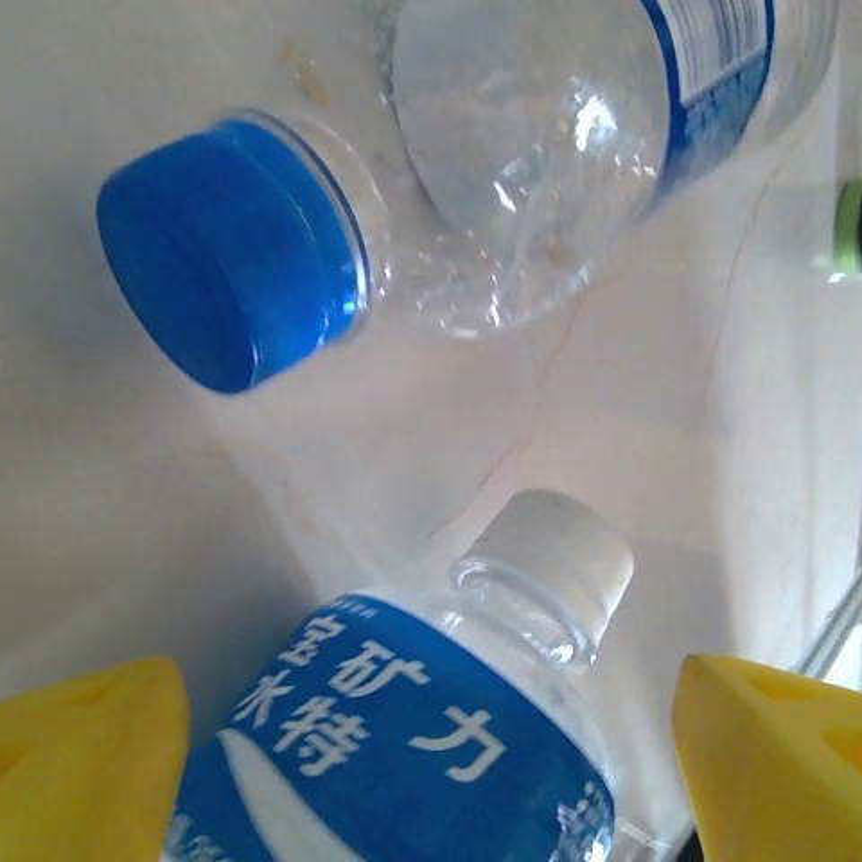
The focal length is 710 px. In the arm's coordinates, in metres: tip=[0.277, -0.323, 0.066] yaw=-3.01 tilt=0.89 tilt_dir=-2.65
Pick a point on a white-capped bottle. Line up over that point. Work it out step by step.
White-capped bottle: pixel (435, 764)
Where the gripper would land: (412, 685)
Error right in the picture ≈ -0.004 m
Error up in the picture ≈ -0.007 m
Picture right, in the arm's axes = (cos(yaw), sin(yaw)) = (cos(-3.01), sin(-3.01)) = (-0.991, -0.131)
Picture up, in the arm's axes = (-sin(yaw), cos(yaw)) = (0.131, -0.991)
Move = error right × picture right + error up × picture up = -0.004 × (-0.991, -0.131) + (-0.007) × (0.131, -0.991) = (0.003, 0.007) m
Goal = tip + move = (0.277, -0.323) + (0.003, 0.007) = (0.280, -0.316) m
Length of the move = √(0.003² + 0.007²) = 0.008 m
Lined up already (within 0.02 m)? 0.008 < 0.02, so yes
